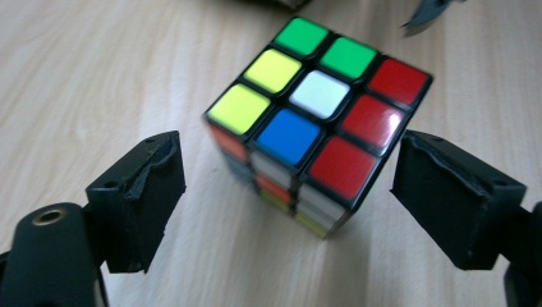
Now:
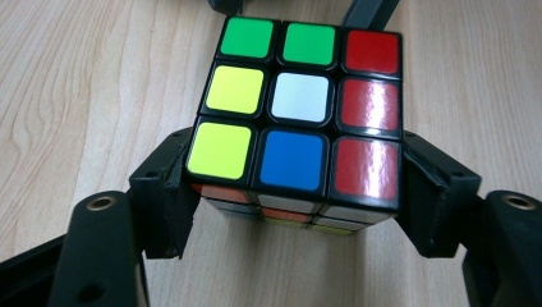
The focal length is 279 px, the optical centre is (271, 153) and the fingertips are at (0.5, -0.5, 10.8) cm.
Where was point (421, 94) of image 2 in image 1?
[453, 113]
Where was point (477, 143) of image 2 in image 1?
[509, 164]
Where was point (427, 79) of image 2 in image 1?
[460, 99]
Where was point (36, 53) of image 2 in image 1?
[95, 57]
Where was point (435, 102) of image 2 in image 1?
[467, 122]
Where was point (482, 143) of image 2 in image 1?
[514, 164]
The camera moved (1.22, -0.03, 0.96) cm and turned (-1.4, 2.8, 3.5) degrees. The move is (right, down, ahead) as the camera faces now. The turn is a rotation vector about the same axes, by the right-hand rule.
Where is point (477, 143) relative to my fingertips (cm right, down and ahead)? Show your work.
In image 1: (509, 164)
Lens distortion: small
Without the rotation = (509, 164) rotated by (1.4, -2.8, -3.5) degrees = (486, 143)
Shift in x = 486 − 477 = 9 px, too small to triangulate
Depth ≈ 13.2 cm
Right of the camera ≈ 9.9 cm
Down from the camera ≈ -0.5 cm
From the fingertips = (right, down, depth) − fingertips = (9.9, -0.5, 13.2) − (0.5, -0.5, 10.8) = (9.4, 0.0, 2.4) cm
If I closed now, would that point be between the fingertips? no
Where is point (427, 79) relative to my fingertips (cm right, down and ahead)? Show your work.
In image 1: (460, 99)
Lens distortion: small, but there's too little parallax to triangulate reliably
Depth ≈ 14.7 cm
Right of the camera = (x − centre x) × depth ÷ focal length = (427 − 271) × 14.7 ÷ 279 = 8.2 cm
Down from the camera = (y − centre y) × depth ÷ focal length = (79 − 153) × 14.7 ÷ 279 = -3.9 cm
From the fingertips = (right, down, depth) − fingertips = (8.2, -3.9, 14.7) − (0.5, -0.5, 10.8) = (7.7, -3.4, 3.9) cm
If I closed now, would that point be between the fingertips? no
